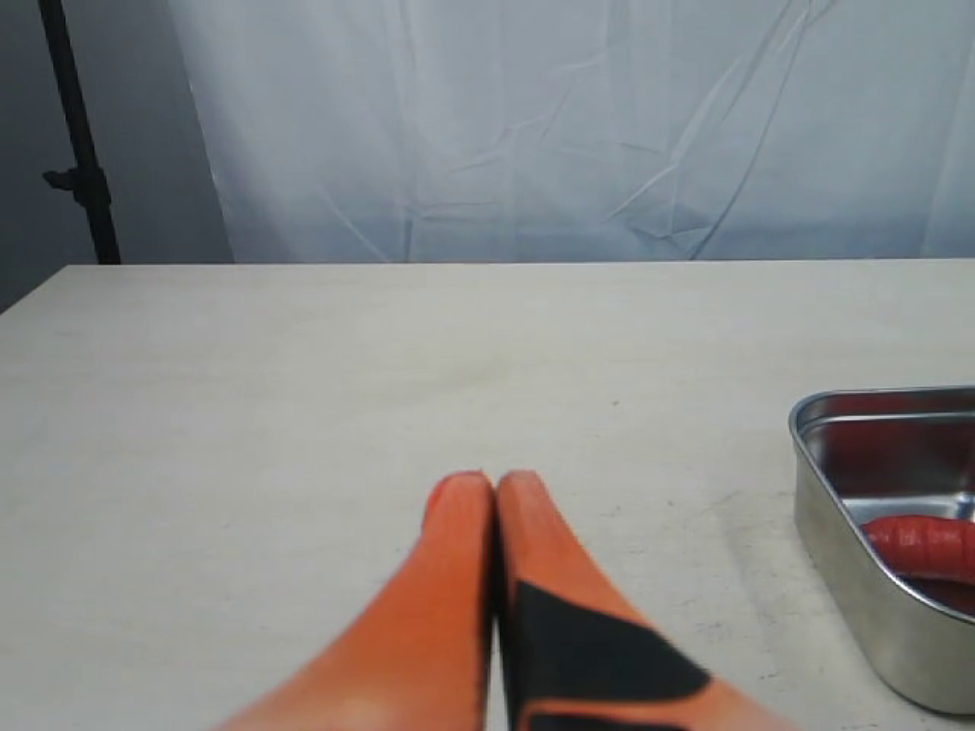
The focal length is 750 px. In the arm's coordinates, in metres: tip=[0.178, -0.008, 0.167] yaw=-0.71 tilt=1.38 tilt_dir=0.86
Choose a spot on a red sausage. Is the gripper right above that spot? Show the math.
Red sausage: at (922, 547)
Spot straight below the gripper: below the image
Gap right in the image: about 0.201 m
Gap up in the image: about 0.161 m
Image right, in the arm's axes = (cos(yaw), sin(yaw)) = (cos(-0.71), sin(-0.71)) = (0.758, -0.652)
Image up, in the arm's axes = (-sin(yaw), cos(yaw)) = (0.652, 0.758)
Move = gap right * image right + gap up * image up = 0.201 * (0.758, -0.652) + 0.161 * (0.652, 0.758) = (0.257, -0.009) m
New position = tip + move = (0.178, -0.008) + (0.257, -0.009) = (0.435, -0.017) m
Distance to move = sqrt(0.257^2 + (-0.009)^2) = 0.257 m
Lined up (within 0.02 m)? 0.257 >= 0.02, so no
